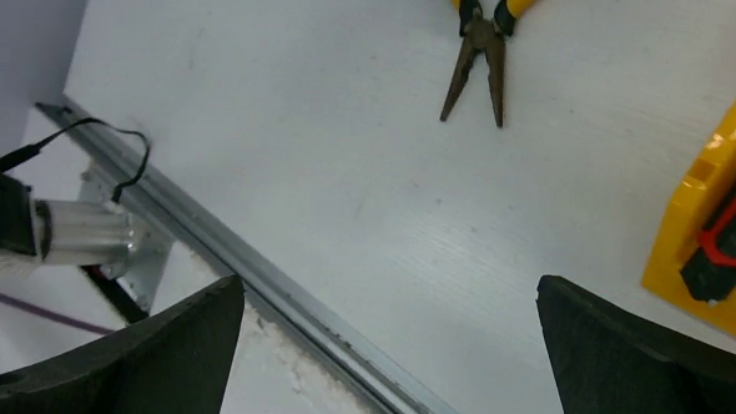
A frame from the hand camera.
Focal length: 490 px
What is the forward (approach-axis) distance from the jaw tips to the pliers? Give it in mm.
Roughly 204 millimetres

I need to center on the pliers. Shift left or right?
Right

